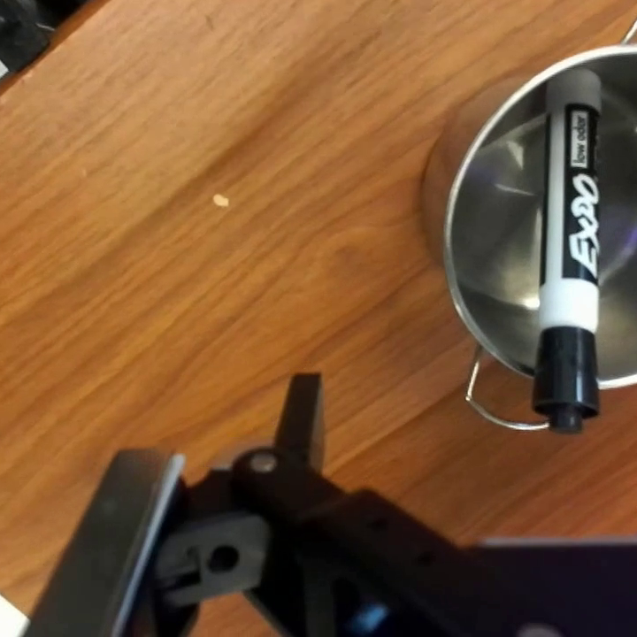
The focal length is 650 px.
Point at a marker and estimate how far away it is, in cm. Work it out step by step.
Location: (569, 220)
Opposite edges: (541, 251), (598, 251)
Size in pixels = 598 − 541 = 57 px
Physical size ≈ 1.6 cm
Depth = focal length × physical size / size in pixels = 650 × 1.6 / 57 = 18.2 cm
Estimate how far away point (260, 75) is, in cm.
22.4
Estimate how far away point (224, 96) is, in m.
0.226
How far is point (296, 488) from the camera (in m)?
0.105
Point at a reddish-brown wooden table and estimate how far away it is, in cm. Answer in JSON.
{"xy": [176, 265], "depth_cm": 24.3}
